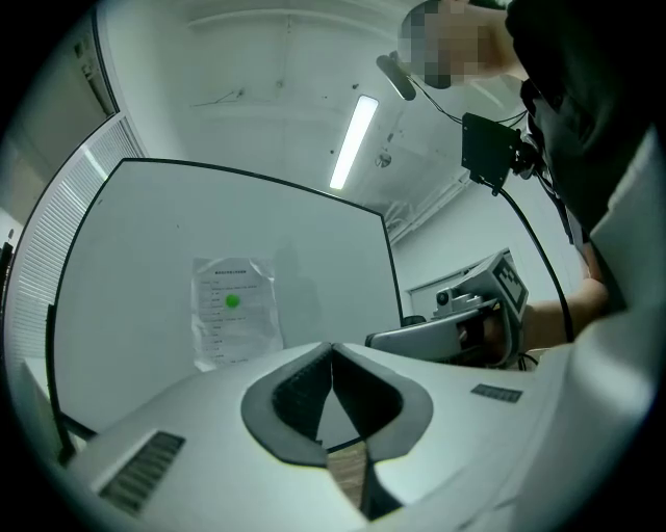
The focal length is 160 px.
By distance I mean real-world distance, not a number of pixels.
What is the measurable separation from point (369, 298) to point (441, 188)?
2.991 m

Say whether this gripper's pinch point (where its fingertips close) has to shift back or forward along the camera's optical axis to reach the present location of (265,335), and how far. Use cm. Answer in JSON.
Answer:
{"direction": "forward", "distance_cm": 22.9}

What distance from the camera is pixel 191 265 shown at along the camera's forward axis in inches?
12.15

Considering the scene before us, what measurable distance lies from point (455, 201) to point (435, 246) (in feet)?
3.523

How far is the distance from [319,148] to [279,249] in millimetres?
2707

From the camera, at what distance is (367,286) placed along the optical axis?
0.542 meters

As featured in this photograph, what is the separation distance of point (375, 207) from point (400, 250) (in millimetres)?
1485

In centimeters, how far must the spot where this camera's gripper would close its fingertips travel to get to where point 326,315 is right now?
33.5

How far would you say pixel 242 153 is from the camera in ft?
7.201

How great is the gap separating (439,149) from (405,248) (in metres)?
2.543

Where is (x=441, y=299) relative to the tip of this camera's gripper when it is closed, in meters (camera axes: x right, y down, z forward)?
(0.134, -0.009, 0.069)

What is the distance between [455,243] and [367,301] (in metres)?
3.243

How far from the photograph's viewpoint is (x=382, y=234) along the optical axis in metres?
0.693

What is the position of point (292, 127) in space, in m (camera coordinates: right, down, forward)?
(-0.618, -2.151, 1.919)

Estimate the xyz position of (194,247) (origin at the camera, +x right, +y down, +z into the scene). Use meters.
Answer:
(-0.355, -0.046, 0.323)

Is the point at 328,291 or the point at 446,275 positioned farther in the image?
the point at 446,275

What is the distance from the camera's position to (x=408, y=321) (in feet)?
6.538

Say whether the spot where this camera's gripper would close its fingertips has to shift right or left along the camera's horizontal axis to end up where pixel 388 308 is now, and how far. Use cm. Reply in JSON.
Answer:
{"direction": "right", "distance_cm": 19.8}

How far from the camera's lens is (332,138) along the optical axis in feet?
7.047

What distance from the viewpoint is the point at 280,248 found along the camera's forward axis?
0.440 metres

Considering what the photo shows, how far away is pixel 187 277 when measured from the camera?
29.5 cm

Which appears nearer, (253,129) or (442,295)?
(442,295)

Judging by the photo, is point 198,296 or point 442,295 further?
point 198,296

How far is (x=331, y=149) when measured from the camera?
232.5cm

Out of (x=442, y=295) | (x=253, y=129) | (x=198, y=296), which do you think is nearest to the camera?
(x=442, y=295)

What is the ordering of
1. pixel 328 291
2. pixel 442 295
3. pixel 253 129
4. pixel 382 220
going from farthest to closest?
pixel 253 129, pixel 382 220, pixel 328 291, pixel 442 295

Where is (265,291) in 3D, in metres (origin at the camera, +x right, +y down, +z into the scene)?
(-0.170, 0.065, 0.378)
